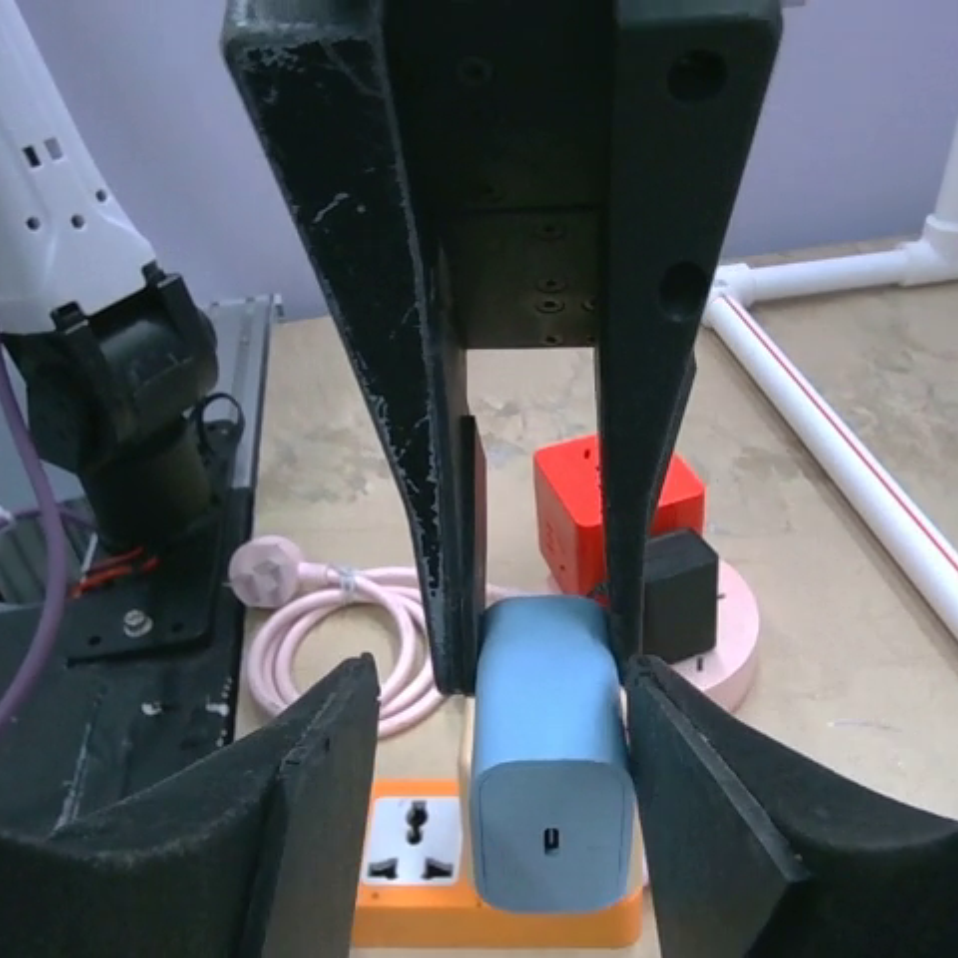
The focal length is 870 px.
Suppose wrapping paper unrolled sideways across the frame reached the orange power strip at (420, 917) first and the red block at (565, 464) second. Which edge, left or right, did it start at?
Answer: Left.
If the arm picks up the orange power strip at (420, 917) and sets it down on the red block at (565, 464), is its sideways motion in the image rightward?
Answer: Yes.
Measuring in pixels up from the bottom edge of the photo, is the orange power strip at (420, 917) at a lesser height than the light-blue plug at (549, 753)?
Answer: Yes.
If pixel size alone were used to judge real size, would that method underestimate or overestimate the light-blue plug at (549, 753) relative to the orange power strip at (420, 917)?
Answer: Overestimate.
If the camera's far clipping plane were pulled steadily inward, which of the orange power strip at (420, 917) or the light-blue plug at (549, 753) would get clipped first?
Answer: The orange power strip.
